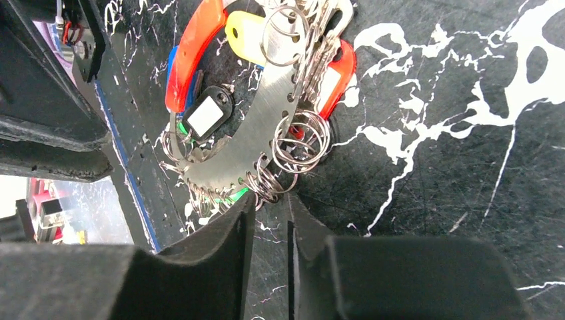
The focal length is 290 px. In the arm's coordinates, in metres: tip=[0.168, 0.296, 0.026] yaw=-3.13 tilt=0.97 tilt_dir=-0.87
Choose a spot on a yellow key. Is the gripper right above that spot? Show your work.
Yellow key: at (244, 25)
Where the gripper would land: (277, 194)
Gap right in the picture ≈ -0.010 m
Gap up in the picture ≈ 0.084 m
Picture right, in the arm's axes = (cos(yaw), sin(yaw)) = (cos(-3.13), sin(-3.13)) = (-1.000, -0.012)
Picture up, in the arm's axes = (-sin(yaw), cos(yaw)) = (0.012, -1.000)
Move = gap right × picture right + gap up × picture up = -0.010 × (-1.000, -0.012) + 0.084 × (0.012, -1.000) = (0.011, -0.084) m
New position = tip + move = (0.168, 0.296) + (0.011, -0.084) = (0.179, 0.212) m
Distance to move = √(0.011² + (-0.084)²) = 0.085 m
Lined up (within 0.02 m)? 0.085 ≥ 0.02, so no
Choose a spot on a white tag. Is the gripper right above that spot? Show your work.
White tag: at (206, 115)
Where the gripper would land: (277, 194)
Gap right in the picture ≈ -0.059 m
Gap up in the picture ≈ 0.041 m
Picture right, in the arm's axes = (cos(yaw), sin(yaw)) = (cos(-3.13), sin(-3.13)) = (-1.000, -0.012)
Picture up, in the arm's axes = (-sin(yaw), cos(yaw)) = (0.012, -1.000)
Move = gap right × picture right + gap up × picture up = -0.059 × (-1.000, -0.012) + 0.041 × (0.012, -1.000) = (0.059, -0.040) m
New position = tip + move = (0.168, 0.296) + (0.059, -0.040) = (0.227, 0.256) m
Distance to move = √(0.059² + (-0.040)²) = 0.071 m
Lined up (within 0.02 m)? 0.071 ≥ 0.02, so no
